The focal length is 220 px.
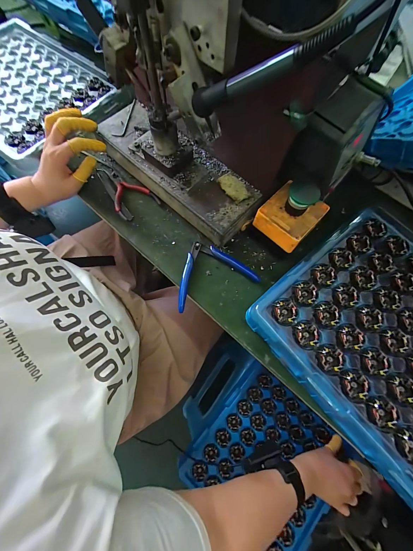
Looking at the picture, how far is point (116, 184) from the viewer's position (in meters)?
0.386

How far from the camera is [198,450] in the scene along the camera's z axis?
472mm

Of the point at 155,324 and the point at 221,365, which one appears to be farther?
the point at 221,365

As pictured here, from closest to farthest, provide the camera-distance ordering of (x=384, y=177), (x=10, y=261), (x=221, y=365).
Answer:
(x=10, y=261), (x=384, y=177), (x=221, y=365)

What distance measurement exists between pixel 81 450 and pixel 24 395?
0.065 meters

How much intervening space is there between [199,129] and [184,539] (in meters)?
0.399

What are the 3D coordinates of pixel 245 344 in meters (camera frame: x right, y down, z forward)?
(0.054, 0.095, 0.310)

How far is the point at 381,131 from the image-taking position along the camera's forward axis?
0.374 meters

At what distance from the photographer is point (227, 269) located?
346mm

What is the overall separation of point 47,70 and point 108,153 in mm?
308

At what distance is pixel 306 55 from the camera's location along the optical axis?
0.452 feet

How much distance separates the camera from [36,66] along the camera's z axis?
1.668ft

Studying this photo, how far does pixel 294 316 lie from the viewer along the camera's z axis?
0.954 ft

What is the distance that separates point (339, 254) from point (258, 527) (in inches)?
15.44

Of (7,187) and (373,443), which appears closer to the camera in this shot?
(373,443)

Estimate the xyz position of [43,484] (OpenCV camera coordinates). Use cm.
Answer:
(-11.1, 14.3, 15.4)

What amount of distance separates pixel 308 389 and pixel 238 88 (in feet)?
1.088

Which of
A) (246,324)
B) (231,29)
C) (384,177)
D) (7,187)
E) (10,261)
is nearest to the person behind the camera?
(231,29)

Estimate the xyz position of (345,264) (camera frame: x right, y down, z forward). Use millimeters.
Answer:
(197, -15, 317)

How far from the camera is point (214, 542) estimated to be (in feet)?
0.908

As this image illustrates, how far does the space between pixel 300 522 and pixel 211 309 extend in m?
0.489

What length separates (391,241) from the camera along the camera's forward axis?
332 millimetres

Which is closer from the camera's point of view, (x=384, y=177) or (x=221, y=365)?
(x=384, y=177)
